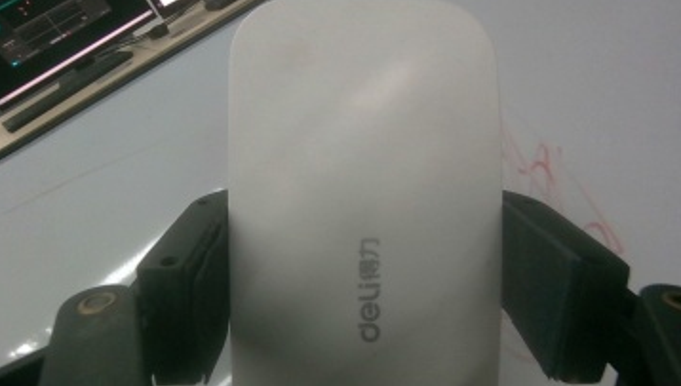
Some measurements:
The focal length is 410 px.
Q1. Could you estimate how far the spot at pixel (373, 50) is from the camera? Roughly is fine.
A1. 9 centimetres.

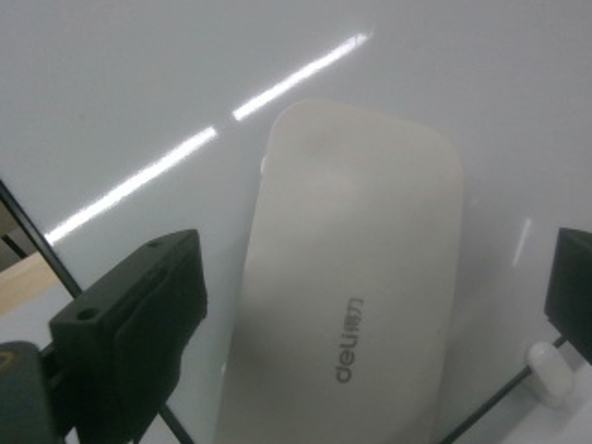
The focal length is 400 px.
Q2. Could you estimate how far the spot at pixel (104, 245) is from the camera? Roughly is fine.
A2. 13 centimetres.

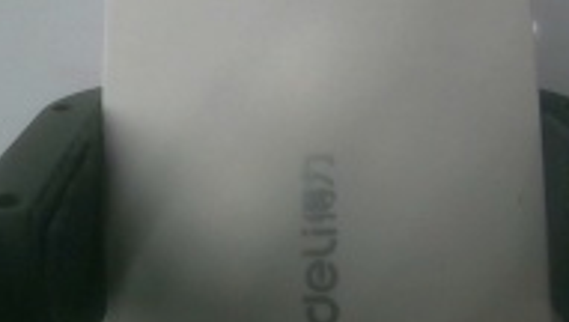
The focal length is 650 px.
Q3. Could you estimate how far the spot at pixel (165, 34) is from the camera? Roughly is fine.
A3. 9 centimetres.

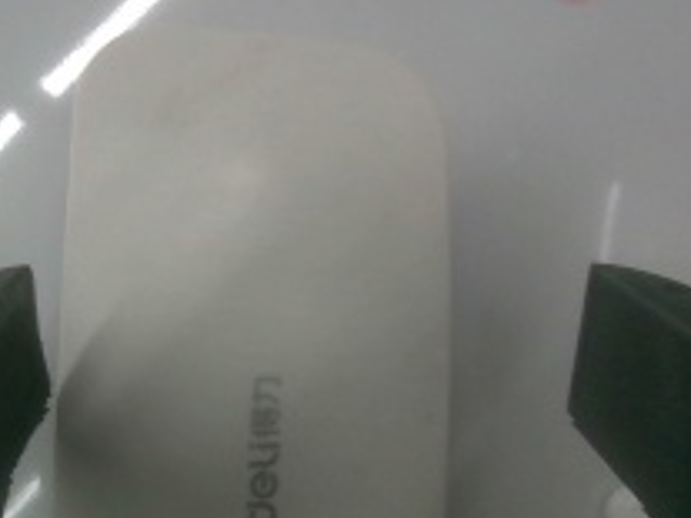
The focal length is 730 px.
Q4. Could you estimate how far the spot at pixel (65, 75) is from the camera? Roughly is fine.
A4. 12 centimetres.

